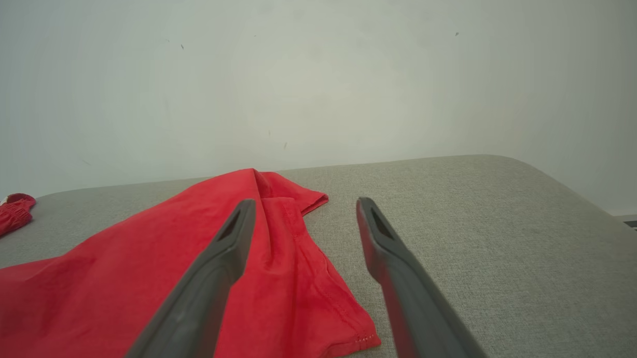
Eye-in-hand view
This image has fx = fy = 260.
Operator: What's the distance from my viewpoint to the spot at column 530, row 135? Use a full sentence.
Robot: The distance between the camera and the spot at column 530, row 135 comes out to 55.7 cm.
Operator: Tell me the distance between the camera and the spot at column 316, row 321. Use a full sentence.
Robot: The z-distance from the camera to the spot at column 316, row 321 is 18.9 cm.
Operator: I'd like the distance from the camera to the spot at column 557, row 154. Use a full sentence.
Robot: In camera coordinates, the spot at column 557, row 154 has a depth of 57.1 cm.
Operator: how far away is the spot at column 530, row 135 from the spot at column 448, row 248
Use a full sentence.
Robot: distance from the spot at column 448, row 248 to the spot at column 530, row 135 is roughly 49.3 cm
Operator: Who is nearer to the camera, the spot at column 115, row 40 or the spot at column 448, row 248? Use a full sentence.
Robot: Of the spot at column 115, row 40 and the spot at column 448, row 248, the camera is closer to the spot at column 448, row 248.
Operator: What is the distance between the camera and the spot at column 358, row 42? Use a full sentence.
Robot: From the viewpoint of this photo, the spot at column 358, row 42 is 50.2 cm away.
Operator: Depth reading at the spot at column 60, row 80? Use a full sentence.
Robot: From the lens, the spot at column 60, row 80 is about 56.1 cm away.
